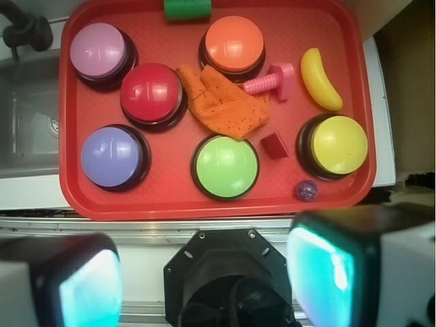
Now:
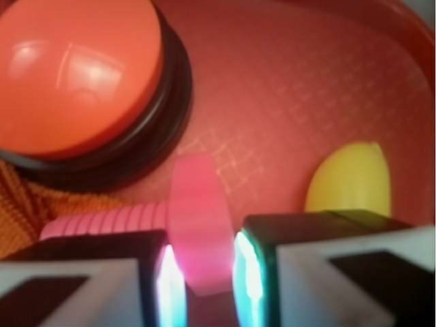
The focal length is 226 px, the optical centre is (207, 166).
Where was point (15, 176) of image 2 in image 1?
[229, 80]
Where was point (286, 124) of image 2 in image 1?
[291, 50]
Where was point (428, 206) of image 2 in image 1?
[343, 64]
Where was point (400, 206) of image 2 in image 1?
[333, 66]
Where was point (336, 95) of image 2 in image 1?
[304, 37]
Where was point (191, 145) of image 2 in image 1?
[266, 63]
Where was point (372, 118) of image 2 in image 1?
[318, 41]
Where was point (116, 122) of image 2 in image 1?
[258, 56]
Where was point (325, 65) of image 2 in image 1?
[298, 27]
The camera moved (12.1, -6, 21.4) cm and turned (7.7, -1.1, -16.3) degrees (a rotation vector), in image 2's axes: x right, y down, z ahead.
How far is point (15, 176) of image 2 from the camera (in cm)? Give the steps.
Match in image 1: (229, 80)
Lens distortion: too large to triangulate
Depth by eye ≈ 7.1 cm
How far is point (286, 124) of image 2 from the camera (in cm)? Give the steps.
Match in image 1: (291, 50)
Lens distortion: too large to triangulate
Depth by eye ≈ 9.6 cm
